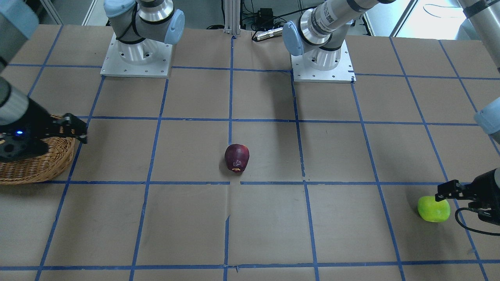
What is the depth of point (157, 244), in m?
0.752
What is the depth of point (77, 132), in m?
0.605
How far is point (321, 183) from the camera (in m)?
0.868
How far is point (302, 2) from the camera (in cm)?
238.5
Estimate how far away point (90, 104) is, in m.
0.982
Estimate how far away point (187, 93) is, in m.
1.029
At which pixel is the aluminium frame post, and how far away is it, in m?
(231, 8), 1.089 m
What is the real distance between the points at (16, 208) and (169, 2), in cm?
76.4
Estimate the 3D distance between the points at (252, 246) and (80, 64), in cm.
95.3
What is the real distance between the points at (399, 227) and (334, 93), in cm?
52.0
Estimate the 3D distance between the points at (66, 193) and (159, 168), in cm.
27.3
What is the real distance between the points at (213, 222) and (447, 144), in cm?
84.9
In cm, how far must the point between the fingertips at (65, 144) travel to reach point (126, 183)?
22.4
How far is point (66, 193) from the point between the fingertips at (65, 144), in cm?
23.3
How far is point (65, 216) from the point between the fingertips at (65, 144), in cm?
25.0
